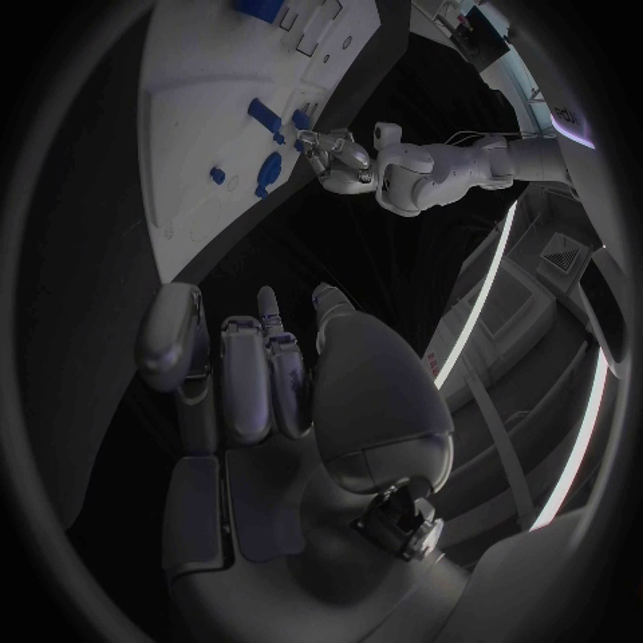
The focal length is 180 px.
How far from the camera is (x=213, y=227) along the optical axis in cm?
24.8

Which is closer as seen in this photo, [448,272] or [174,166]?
[174,166]

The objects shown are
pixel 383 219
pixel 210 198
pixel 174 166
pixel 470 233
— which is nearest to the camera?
pixel 174 166

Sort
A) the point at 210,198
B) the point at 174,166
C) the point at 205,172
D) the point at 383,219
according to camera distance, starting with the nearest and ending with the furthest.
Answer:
the point at 174,166
the point at 205,172
the point at 210,198
the point at 383,219

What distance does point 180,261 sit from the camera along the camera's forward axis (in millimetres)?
212

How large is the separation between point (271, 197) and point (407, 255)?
0.717 m

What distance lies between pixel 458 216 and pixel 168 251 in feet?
4.328

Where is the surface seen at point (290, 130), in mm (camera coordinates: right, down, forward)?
(-46, -270, 251)

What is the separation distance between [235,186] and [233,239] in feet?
0.488

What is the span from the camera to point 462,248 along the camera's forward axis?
3.091 feet

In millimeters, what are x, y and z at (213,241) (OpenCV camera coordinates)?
(-184, -114, 284)

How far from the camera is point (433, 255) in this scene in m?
0.881

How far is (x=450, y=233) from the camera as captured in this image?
0.863 meters

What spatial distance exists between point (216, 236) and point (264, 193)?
11.5 centimetres

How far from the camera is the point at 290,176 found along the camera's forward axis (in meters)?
0.433

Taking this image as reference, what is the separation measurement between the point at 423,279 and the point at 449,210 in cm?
37.0

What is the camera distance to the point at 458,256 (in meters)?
0.957

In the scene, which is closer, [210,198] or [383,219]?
[210,198]

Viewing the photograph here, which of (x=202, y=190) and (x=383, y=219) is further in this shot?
(x=383, y=219)

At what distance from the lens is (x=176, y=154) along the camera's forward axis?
95 millimetres

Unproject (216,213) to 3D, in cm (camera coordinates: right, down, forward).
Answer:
(-15.1, -13.0, 23.1)

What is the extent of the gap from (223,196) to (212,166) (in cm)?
7.8

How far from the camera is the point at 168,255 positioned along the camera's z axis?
17.5 cm
